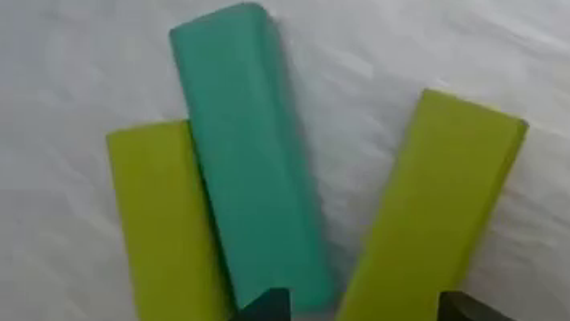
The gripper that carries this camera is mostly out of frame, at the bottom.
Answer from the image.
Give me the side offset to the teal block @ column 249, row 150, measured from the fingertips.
Left 29 mm.
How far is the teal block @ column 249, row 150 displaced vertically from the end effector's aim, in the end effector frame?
Up 27 mm.
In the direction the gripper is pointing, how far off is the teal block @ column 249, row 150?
35 mm.
